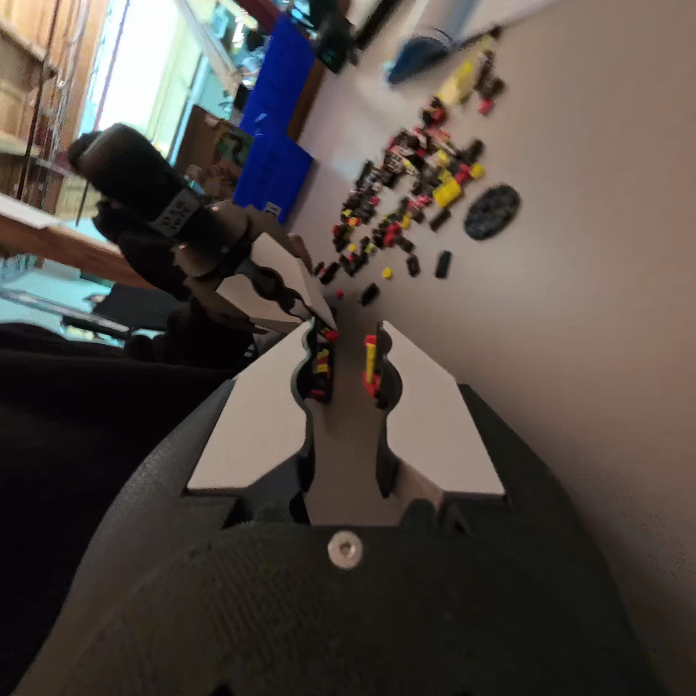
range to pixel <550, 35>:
17.5 centimeters
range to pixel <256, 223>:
24.3 centimeters
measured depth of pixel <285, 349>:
10.9 centimeters
